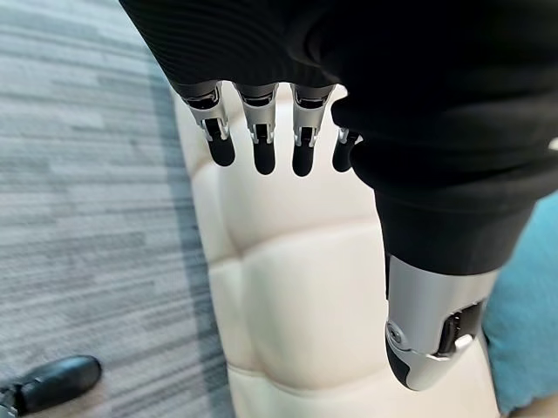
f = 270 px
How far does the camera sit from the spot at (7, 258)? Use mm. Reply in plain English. The z-distance from the camera to the spot at (7, 258) is 459 mm.
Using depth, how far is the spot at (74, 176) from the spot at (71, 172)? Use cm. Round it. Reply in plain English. In the real scene, the spot at (74, 176) and the spot at (71, 172) are separated by 1 cm, point to point.
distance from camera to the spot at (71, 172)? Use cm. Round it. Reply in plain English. The depth of the spot at (71, 172) is 54 cm.
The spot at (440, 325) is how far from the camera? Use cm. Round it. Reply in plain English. Relative to the camera, the spot at (440, 325) sits at a depth of 7 cm.
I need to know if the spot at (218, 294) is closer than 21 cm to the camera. no
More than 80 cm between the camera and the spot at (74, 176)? no
